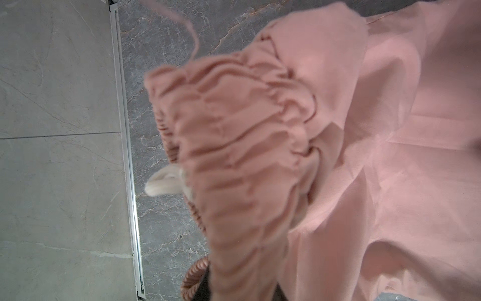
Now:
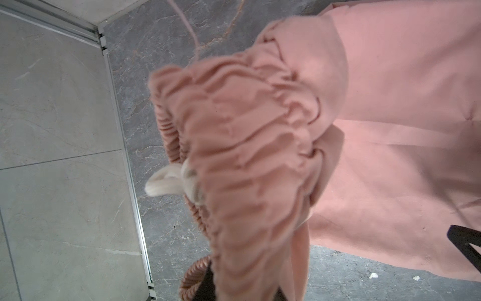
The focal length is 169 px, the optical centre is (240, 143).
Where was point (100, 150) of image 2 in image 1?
[94, 130]
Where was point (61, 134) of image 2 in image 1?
[45, 104]
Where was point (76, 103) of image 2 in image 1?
[69, 67]
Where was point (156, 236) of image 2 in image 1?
[156, 243]
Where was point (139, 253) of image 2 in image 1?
[130, 256]
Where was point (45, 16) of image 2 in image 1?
out of view
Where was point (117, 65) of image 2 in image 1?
[128, 25]
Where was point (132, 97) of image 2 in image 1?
[143, 69]
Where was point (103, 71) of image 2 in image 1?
[107, 32]
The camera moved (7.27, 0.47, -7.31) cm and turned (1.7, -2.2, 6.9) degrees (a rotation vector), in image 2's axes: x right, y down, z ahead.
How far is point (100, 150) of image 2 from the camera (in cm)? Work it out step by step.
Same point in image 1: (94, 130)
Lens distortion: small
With the camera's turn undone = (94, 130) rotated by (-1.7, 2.2, -6.9) degrees = (105, 152)
Shift in x = 105 - 100 = 5 px, too small to triangulate
Estimated depth ≈ 43.4 cm
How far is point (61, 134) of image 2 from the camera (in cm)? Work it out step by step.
Same point in image 1: (45, 104)
Lens distortion: small
With the camera's turn undone = (45, 104) rotated by (-1.7, 2.2, -6.9) degrees = (57, 133)
Shift in x = 57 - 61 = -4 px, too small to triangulate
Estimated depth ≈ 36.6 cm
